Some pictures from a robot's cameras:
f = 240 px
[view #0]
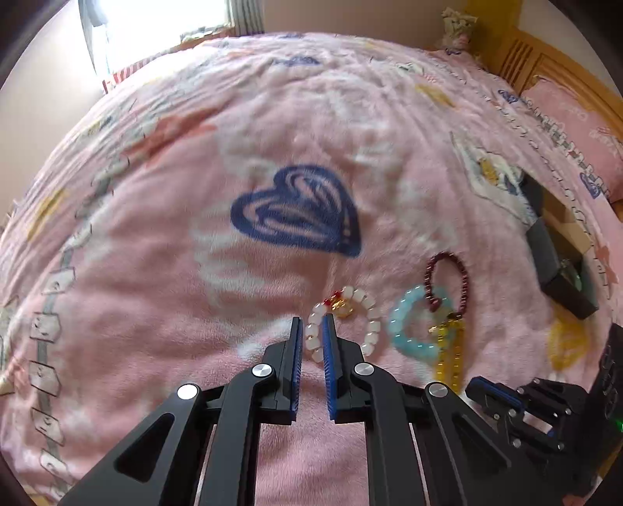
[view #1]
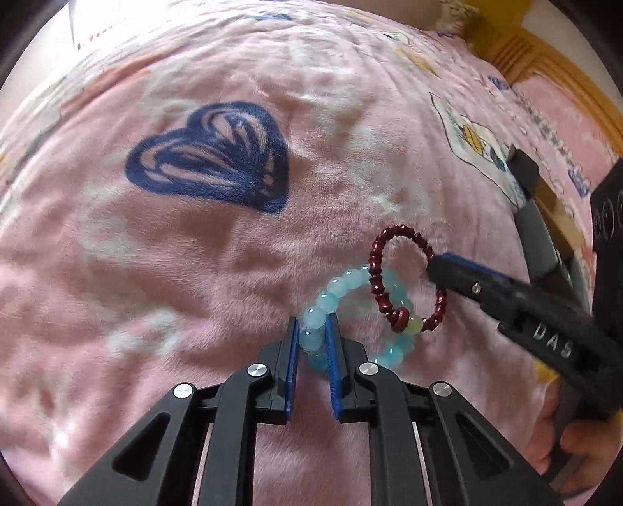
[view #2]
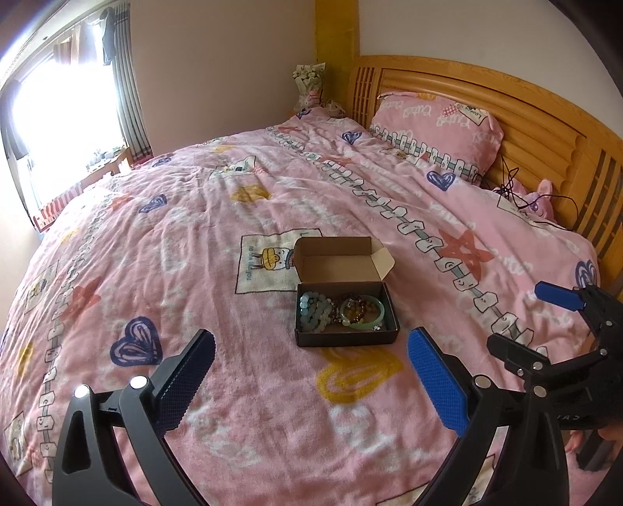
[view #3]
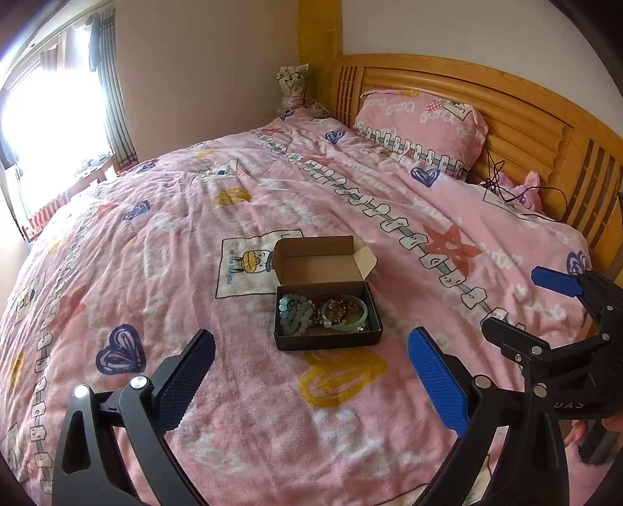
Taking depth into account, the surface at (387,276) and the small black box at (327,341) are 189 mm apart.
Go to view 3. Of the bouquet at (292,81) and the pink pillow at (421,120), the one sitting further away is the bouquet.
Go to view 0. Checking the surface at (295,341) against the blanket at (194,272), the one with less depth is the surface at (295,341).
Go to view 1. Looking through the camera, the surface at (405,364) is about 124 mm away.
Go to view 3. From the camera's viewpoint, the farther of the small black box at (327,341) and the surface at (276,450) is the small black box at (327,341).
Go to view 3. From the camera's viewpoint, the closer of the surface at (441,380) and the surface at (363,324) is the surface at (441,380).
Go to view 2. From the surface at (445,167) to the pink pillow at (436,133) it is 155 mm.
